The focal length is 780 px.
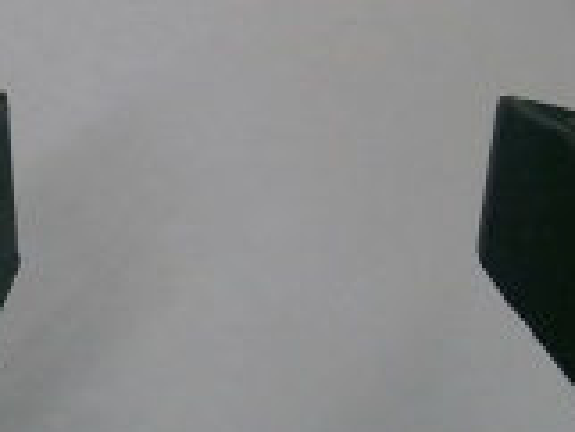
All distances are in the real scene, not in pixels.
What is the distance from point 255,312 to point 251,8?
3.68 inches

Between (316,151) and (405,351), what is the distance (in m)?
0.06

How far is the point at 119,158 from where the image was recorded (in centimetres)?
18.0

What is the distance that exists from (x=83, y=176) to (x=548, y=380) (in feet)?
0.42

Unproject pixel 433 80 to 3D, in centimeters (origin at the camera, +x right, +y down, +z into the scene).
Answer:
(4.4, -4.2, 24.5)

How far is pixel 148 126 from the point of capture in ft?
0.62

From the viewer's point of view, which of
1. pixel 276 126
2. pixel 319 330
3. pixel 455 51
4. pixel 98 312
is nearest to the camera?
pixel 98 312

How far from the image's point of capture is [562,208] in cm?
9.5

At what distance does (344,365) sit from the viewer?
18.4cm

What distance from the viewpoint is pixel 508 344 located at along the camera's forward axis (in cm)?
21.1

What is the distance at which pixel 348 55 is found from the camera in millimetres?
233

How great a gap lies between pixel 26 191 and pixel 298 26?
0.332 feet

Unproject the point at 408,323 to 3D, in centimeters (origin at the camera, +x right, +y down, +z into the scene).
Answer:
(2.8, 2.6, 19.9)

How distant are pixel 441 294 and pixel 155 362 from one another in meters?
0.08

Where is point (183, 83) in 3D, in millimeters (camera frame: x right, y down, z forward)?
(-27, -35, 199)

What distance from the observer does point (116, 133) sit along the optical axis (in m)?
0.18

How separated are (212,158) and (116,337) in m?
0.05

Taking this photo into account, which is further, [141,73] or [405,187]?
[405,187]

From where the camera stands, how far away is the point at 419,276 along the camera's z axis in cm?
20.7

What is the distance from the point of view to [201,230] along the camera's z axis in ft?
0.60

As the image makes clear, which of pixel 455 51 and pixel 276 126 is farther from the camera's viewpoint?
pixel 455 51

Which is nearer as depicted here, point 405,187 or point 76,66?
point 76,66

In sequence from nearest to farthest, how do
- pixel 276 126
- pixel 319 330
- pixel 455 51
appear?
pixel 319 330 < pixel 276 126 < pixel 455 51
